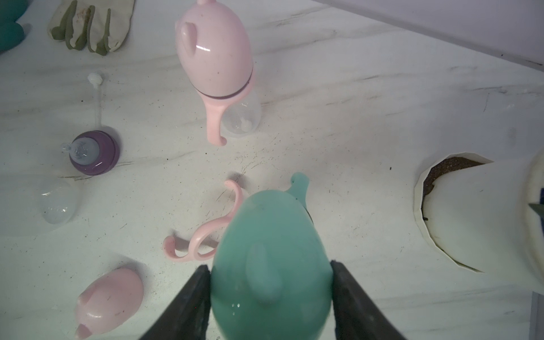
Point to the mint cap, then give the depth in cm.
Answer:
(266, 223), 9.5 cm

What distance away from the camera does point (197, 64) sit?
0.519 ft

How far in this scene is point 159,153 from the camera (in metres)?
0.32

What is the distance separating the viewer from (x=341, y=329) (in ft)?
0.27

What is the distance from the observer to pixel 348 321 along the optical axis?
0.08 m

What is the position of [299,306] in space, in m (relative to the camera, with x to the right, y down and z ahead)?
(0.012, 0.053, 0.076)

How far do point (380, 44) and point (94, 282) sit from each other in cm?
57.6

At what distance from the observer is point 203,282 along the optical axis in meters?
0.08

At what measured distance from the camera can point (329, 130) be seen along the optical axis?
12.90 inches

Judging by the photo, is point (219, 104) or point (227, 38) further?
point (219, 104)

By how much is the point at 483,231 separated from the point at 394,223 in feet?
0.33

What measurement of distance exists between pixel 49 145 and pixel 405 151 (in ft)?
1.98

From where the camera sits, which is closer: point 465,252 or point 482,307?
point 465,252

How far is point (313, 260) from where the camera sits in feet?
0.28

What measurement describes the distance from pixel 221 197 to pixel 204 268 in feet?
0.73

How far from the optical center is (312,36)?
1.175ft

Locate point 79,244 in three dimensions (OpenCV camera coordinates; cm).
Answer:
(-29.2, 11.2, 29.4)

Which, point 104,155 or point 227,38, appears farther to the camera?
point 104,155
